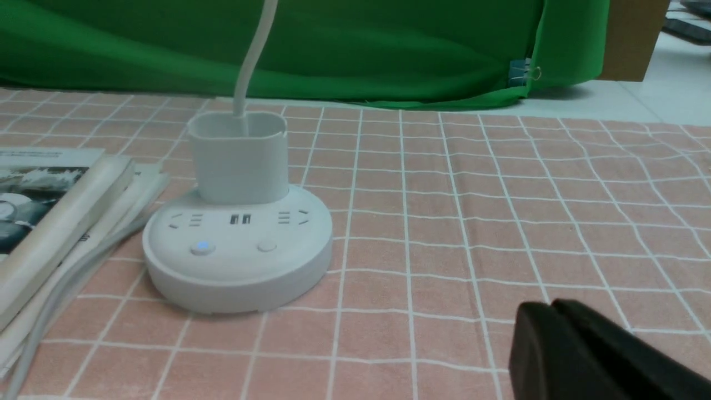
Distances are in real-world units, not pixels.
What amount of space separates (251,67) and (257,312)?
167 mm

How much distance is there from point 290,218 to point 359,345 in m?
0.110

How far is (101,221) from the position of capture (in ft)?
1.286

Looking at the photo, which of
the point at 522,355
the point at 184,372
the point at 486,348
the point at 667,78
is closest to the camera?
the point at 522,355

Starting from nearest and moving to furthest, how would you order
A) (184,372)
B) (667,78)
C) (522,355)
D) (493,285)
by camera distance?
(522,355) → (184,372) → (493,285) → (667,78)

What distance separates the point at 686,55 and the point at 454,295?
76.6cm

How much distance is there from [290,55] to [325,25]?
0.056 meters

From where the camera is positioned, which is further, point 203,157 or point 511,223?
point 511,223

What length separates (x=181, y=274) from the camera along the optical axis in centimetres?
32.0

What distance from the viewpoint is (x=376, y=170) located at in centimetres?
48.5

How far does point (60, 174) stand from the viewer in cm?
38.7

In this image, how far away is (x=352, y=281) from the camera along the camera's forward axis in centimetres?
35.5

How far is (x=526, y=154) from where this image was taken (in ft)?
1.713

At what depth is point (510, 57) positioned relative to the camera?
612 mm

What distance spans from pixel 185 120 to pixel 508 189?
355 millimetres

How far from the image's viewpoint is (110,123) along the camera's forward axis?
0.550m

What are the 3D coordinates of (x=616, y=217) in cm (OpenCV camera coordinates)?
(21.4, 0.7, 43.2)

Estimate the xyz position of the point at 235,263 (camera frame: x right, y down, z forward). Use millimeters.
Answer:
(-84, 35, 325)

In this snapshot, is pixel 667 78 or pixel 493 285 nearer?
pixel 493 285

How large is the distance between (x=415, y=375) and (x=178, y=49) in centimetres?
50.3

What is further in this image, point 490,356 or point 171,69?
point 171,69

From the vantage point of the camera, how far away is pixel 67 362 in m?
0.290

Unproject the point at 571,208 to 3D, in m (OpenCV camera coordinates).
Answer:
(0.179, -0.001, 0.442)
